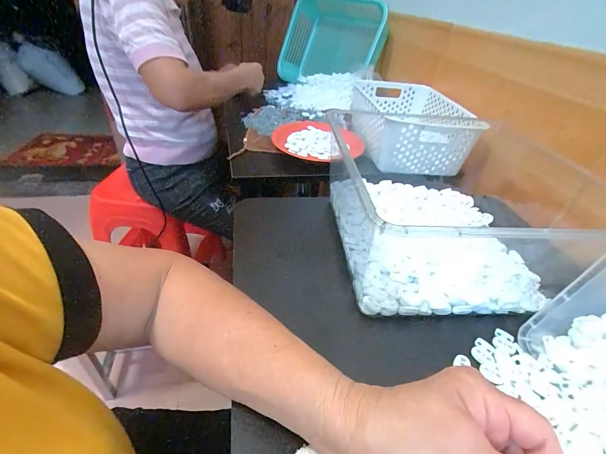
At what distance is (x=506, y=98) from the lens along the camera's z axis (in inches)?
24.97

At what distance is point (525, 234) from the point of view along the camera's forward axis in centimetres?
25.1

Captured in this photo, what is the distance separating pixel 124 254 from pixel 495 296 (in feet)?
1.319

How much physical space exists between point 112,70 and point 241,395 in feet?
2.517

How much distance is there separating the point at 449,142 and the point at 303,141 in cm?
29.5

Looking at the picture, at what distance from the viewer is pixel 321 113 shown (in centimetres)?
85.2

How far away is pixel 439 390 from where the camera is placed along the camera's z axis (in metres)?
0.178

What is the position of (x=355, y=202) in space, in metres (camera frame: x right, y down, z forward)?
(0.080, -0.037, 0.472)

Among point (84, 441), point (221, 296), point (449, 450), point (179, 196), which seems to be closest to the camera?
point (449, 450)

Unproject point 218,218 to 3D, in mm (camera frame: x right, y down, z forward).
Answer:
(-253, -24, 920)

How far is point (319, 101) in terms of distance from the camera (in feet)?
2.990

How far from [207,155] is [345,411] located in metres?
0.789

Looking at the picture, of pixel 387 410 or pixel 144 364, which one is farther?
pixel 144 364

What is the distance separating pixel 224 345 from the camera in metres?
0.244

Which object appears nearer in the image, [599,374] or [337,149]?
[599,374]

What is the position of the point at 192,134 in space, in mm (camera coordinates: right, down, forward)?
(-293, -245, 820)

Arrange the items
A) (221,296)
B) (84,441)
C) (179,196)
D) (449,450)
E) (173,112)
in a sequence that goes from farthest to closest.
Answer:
(179,196) > (173,112) > (221,296) > (84,441) > (449,450)

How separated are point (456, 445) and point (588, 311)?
26.0 centimetres

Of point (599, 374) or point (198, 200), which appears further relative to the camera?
point (198, 200)

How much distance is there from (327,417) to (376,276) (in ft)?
0.675

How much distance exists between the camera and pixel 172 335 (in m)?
0.265

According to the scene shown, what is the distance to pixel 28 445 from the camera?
0.172m

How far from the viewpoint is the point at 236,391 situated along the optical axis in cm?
23.6
